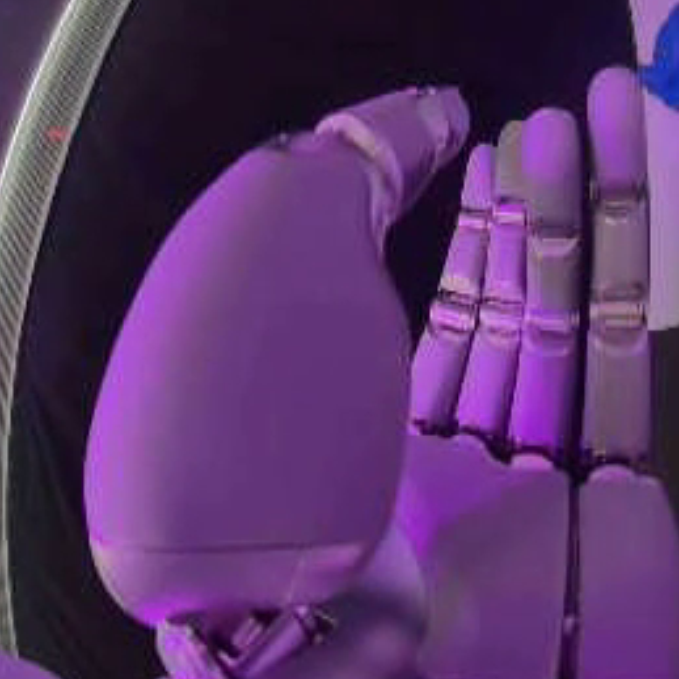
In terms of distance from the camera, does the spot at (98, 40) exceed the spot at (226, 22)? yes
So how far away from us is the spot at (137, 51) in this picture? 106.5 centimetres
Range to the spot at (294, 32)? 81.0 centimetres
So is the spot at (271, 32) further from the camera than 63 centimetres, would you say? yes
How far away does the spot at (300, 22) sit from the point where this was shot? 80.7 centimetres
depth from camera for the spot at (234, 6) 89.8 centimetres
